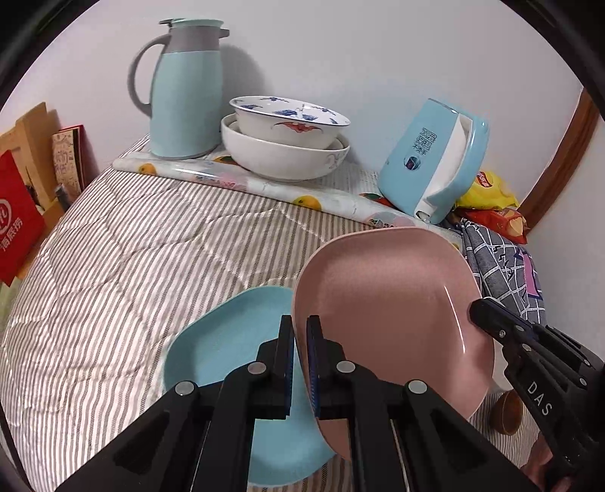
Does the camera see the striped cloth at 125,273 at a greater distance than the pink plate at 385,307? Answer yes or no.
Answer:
yes
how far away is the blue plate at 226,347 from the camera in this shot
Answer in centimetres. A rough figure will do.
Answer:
approx. 17 centimetres
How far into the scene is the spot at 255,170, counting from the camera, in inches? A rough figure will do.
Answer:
approx. 11 inches
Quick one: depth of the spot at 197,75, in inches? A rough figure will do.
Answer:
approx. 9 inches
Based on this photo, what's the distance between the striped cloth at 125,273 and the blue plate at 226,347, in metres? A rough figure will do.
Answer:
approx. 0.14 metres
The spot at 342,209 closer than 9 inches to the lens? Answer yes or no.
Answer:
no
